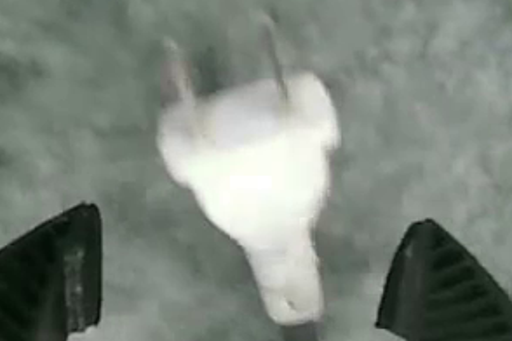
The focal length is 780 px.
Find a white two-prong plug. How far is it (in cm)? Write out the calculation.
Position in the image: (253, 145)
Edges: (164, 161), (329, 177)
Size in pixels = sqrt((329 - 164)**2 + (177 - 161)**2) = 166 px
Real size ~ 2.4 cm
Distance from the camera = focal length * real size / size in pixels = 780 * 2.4 / 166 = 11.3 cm
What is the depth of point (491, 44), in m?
0.11
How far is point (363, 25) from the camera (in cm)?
11.1
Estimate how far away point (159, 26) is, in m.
0.11
